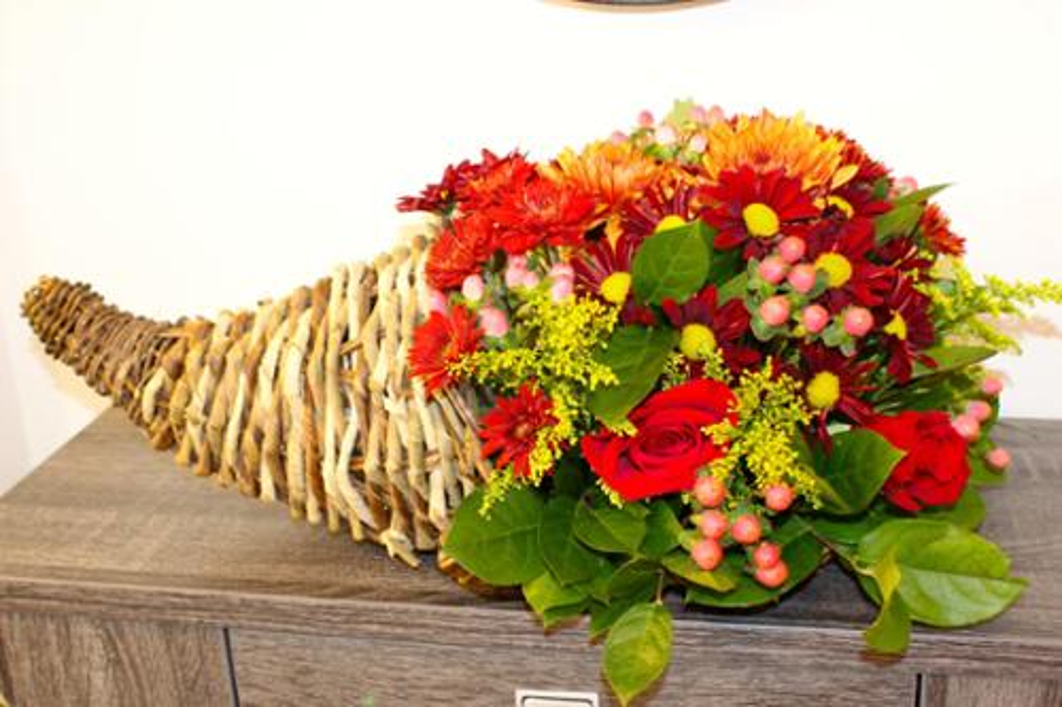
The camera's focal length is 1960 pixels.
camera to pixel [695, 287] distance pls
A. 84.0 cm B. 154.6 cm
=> A
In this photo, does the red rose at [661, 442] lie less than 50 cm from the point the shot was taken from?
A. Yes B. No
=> B
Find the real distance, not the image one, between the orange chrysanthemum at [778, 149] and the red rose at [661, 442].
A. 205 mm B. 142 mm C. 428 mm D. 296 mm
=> B
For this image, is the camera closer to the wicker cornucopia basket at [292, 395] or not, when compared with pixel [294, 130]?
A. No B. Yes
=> B
